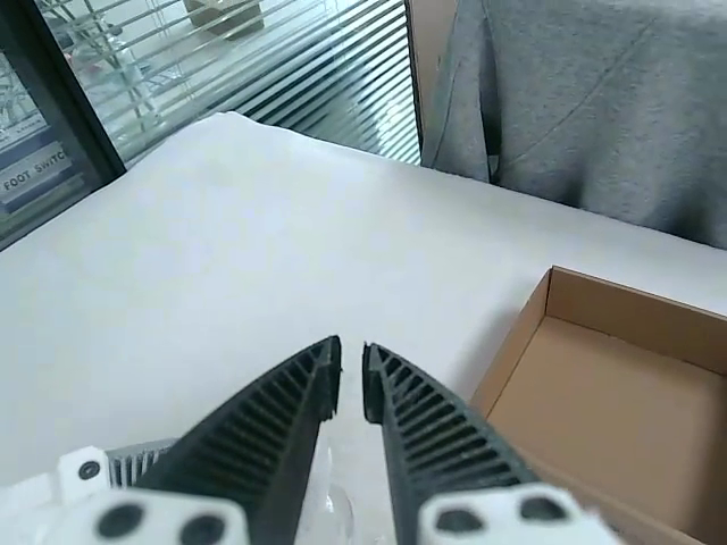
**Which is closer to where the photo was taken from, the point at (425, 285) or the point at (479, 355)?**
The point at (479, 355).

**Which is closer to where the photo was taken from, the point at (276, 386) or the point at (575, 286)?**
The point at (276, 386).

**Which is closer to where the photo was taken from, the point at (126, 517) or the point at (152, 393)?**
The point at (126, 517).

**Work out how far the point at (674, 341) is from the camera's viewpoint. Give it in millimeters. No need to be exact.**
Maybe 365 mm.

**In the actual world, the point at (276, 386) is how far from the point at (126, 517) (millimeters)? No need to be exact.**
Best guess: 42 mm.

